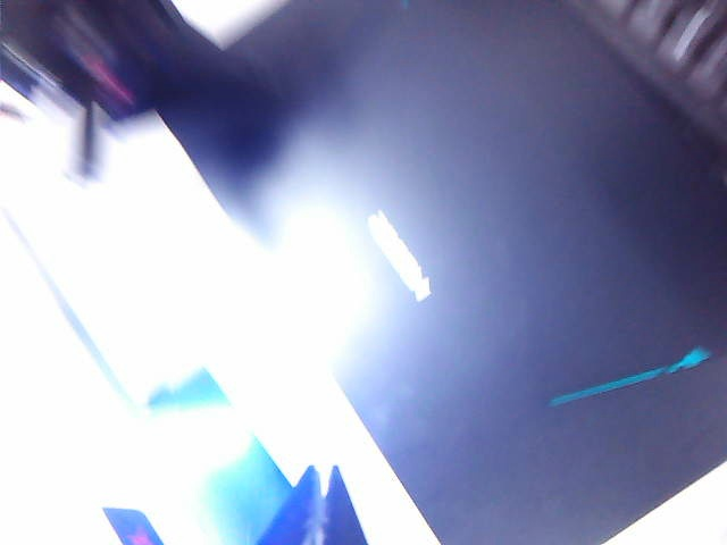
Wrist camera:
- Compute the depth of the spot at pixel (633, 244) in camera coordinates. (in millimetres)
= 278
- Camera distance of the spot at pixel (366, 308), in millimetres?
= 297
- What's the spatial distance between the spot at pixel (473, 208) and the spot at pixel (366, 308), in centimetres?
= 8.3
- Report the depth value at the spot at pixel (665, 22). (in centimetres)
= 29.3
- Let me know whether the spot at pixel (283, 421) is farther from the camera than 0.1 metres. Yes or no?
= yes
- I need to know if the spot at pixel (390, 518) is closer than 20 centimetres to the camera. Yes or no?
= no
